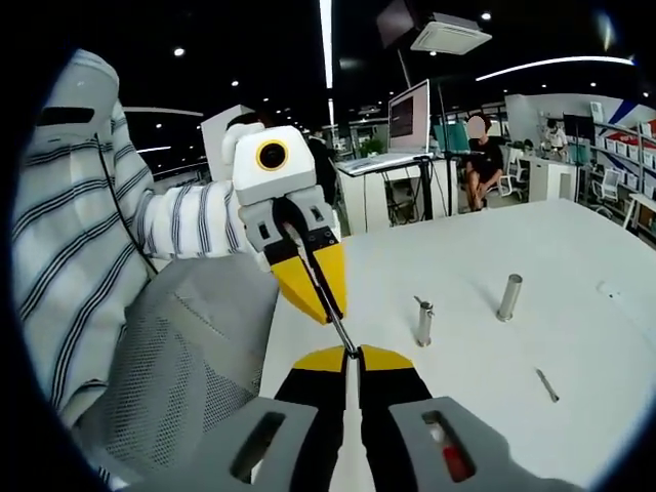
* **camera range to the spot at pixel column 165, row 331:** 0.19 m.
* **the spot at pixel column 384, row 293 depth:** 0.34 m.
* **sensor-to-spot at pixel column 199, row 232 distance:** 0.25 m.
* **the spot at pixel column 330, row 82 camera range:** 3.19 m.
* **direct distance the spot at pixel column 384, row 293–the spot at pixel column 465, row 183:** 2.10 m.
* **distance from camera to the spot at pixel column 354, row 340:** 0.26 m.
